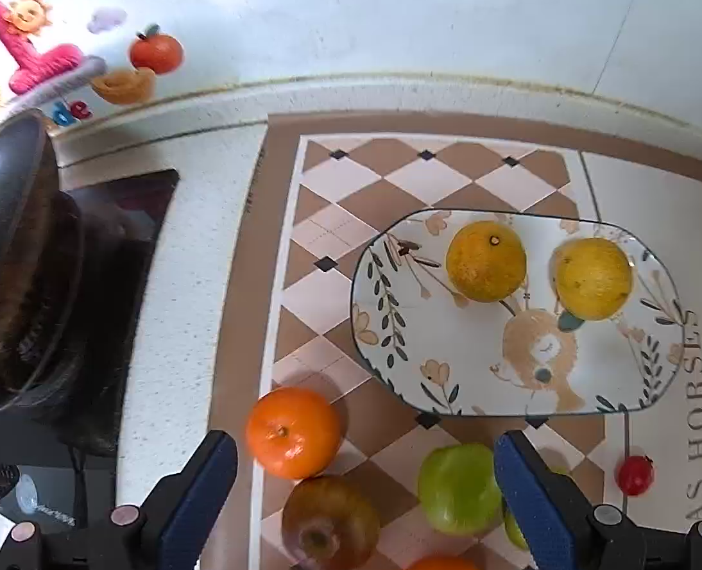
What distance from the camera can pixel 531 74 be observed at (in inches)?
12.83

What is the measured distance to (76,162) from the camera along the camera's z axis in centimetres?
43.6

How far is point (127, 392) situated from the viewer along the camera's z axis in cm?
29.7

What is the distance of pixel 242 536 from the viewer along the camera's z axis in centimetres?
24.2

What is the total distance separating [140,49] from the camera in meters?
0.307

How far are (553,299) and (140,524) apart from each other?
306 mm

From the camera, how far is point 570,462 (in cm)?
24.0

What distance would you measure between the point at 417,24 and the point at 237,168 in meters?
0.223

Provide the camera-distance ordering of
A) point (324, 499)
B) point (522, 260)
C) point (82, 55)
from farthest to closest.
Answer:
point (82, 55) → point (522, 260) → point (324, 499)

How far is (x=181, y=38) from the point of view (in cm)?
30.5

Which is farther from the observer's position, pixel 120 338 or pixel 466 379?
pixel 120 338

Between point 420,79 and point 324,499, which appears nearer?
point 324,499

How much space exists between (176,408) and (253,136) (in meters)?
0.283

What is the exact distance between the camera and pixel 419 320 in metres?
0.288

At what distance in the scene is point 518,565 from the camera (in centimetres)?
21.3

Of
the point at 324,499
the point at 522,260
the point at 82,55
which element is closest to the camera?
the point at 324,499

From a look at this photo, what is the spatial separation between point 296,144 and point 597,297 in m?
0.307

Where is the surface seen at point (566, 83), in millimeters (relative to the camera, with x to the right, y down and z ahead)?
(218, -216, 325)

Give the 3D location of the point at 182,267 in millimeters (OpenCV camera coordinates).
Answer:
(-154, -18, 339)

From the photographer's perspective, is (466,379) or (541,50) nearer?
(466,379)

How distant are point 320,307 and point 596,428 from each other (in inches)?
9.46

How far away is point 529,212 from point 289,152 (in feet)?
0.779

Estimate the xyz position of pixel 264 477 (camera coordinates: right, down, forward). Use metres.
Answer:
(-0.065, 0.140, 0.260)
